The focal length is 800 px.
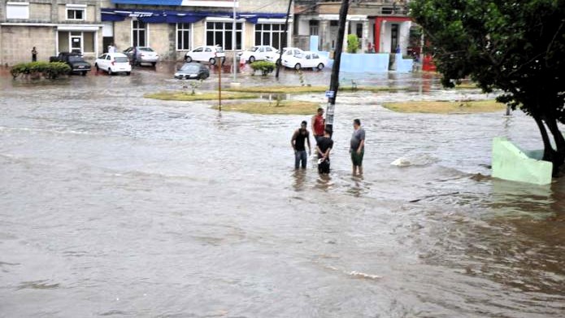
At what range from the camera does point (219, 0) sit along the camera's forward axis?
66500mm

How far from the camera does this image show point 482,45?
754 inches

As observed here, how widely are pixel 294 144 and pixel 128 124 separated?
36.6ft

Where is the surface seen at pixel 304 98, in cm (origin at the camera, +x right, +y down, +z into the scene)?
(111, -308, 4022)

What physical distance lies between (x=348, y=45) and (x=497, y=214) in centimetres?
4995

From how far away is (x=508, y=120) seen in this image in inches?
1312

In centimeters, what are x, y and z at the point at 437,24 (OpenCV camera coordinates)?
(385, -333, 1972)

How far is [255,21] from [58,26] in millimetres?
18336

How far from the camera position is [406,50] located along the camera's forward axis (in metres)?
72.9

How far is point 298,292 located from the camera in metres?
11.0

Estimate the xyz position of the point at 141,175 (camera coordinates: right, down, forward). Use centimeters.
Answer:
(-360, 41, 2025)

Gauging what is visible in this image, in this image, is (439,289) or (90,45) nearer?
(439,289)

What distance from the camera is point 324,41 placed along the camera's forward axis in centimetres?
7112

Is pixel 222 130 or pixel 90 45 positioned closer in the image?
pixel 222 130

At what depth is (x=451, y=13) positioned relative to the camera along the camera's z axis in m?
19.6

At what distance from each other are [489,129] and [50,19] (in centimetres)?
3704

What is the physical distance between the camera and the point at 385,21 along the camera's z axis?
235 feet

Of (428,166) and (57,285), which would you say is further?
(428,166)

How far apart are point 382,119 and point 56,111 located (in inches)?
531

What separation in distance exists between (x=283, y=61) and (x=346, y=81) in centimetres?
1157

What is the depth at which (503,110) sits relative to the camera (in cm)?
3703

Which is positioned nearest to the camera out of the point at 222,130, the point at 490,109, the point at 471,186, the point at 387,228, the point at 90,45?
the point at 387,228

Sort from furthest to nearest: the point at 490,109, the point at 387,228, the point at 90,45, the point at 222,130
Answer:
1. the point at 90,45
2. the point at 490,109
3. the point at 222,130
4. the point at 387,228
